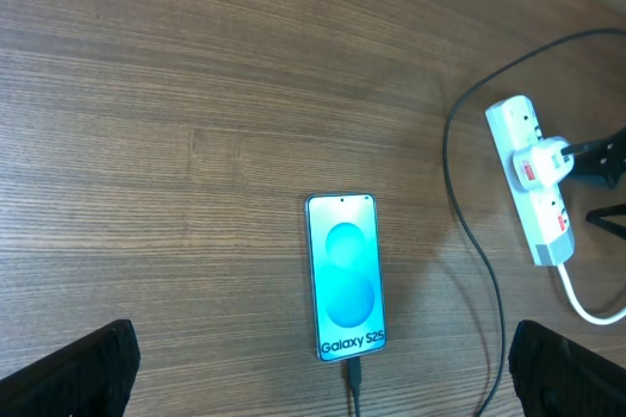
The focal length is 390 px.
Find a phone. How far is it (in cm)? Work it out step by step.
Location: (342, 225)
Endpoints: (339, 194), (353, 355)
Apparent size = √((353 - 339)² + (355 - 194)²) = 162 px
Real size ≈ 14.5 cm
Depth = focal length × real size / apparent size = 390 × 14.5 / 162 = 34.9 cm
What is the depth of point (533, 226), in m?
0.457
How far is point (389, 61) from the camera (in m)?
0.403
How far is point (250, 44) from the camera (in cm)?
33.8
